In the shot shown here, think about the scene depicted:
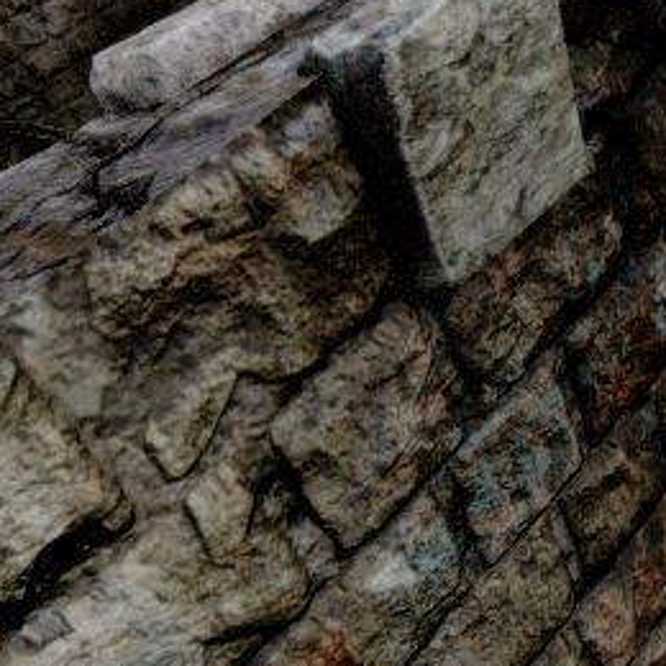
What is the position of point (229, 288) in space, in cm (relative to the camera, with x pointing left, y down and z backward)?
(15, -7, -122)

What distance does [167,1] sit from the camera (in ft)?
35.2

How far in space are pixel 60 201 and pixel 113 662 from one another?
2.37 ft

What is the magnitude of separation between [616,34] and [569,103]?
284 mm

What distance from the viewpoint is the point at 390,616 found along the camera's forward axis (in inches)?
67.8

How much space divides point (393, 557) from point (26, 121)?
9940 mm

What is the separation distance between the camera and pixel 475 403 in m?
1.68

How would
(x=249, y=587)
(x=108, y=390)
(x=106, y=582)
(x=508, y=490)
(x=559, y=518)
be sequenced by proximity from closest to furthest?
(x=108, y=390) → (x=106, y=582) → (x=249, y=587) → (x=508, y=490) → (x=559, y=518)

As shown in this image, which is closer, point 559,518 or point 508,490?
point 508,490

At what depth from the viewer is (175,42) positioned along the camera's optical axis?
1523 millimetres

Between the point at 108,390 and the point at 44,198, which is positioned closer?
the point at 108,390

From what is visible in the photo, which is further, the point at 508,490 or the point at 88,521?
the point at 508,490

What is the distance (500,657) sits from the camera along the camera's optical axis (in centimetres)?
204

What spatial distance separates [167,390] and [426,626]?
0.94 meters

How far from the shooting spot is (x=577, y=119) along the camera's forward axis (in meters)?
1.46

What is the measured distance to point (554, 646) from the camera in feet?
7.17

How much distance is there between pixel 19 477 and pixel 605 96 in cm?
129

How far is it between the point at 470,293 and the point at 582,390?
21.6 inches

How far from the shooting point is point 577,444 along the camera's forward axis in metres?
1.99

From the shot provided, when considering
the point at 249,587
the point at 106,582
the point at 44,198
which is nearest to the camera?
the point at 106,582

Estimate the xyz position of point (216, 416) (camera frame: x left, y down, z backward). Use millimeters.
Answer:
(177, 126, -1280)

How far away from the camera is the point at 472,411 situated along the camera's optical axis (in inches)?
66.1

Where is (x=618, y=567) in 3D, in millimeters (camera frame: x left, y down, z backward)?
(-798, 647, -2282)
